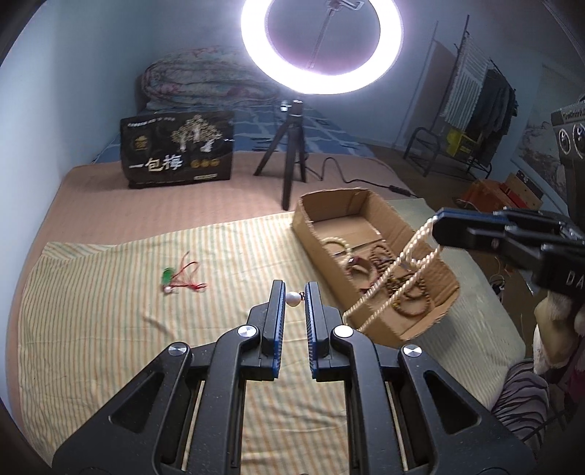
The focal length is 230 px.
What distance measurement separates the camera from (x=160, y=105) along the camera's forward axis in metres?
0.803

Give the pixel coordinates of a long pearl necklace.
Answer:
[416,238]

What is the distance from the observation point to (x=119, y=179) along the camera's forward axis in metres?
0.376

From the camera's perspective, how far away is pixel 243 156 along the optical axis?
545 millimetres

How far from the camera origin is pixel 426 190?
1.470 meters

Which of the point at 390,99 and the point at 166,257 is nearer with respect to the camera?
the point at 166,257

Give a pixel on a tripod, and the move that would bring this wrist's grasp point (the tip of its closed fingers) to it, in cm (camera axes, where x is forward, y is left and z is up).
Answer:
(289,173), offset (27.5, 0.7, 14.0)

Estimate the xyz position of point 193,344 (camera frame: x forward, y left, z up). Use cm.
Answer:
(20.9, 10.9, -12.5)

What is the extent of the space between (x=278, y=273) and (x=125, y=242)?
0.243 metres

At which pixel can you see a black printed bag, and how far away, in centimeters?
[177, 154], 37.2 centimeters

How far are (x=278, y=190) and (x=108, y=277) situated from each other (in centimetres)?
35.3

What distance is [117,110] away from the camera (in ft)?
1.888

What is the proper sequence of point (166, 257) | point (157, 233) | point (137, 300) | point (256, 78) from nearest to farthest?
point (137, 300)
point (166, 257)
point (157, 233)
point (256, 78)

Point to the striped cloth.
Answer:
[109,329]

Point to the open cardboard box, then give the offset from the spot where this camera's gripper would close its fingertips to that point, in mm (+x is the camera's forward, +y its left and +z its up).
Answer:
(380, 329), offset (84, -95, -72)

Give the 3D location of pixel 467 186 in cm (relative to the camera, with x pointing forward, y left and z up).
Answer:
(192.7, -194.9, 48.9)

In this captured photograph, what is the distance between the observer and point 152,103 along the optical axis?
77.8 centimetres

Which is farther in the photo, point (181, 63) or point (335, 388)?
point (181, 63)

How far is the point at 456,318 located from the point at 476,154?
2.513 metres

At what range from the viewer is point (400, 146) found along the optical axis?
203.2 cm

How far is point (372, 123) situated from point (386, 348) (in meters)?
2.114

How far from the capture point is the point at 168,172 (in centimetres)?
38.1
